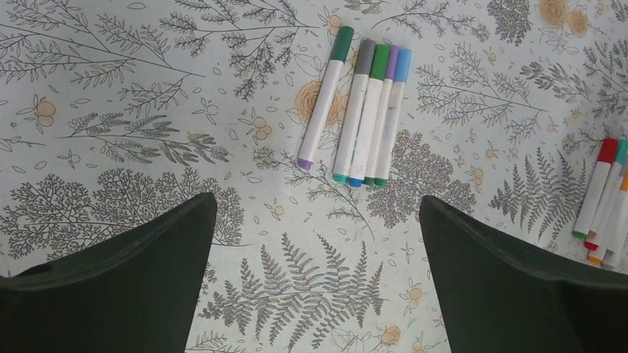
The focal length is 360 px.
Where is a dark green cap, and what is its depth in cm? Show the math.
Position in the image: (344, 38)
Endpoints: (337, 59), (347, 26)
Apparent size = √((347 - 337)² + (59 - 26)²) = 34 px
Actual size ≈ 3.0 cm
Depth = focal length × actual size / apparent size = 360 × 3.0 / 34 = 31.8 cm
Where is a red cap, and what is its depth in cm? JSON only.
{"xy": [609, 148], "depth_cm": 41.0}
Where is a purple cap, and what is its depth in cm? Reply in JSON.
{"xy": [392, 48], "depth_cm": 30.9}
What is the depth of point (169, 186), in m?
0.262
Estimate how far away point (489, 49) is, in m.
0.356
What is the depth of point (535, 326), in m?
0.070
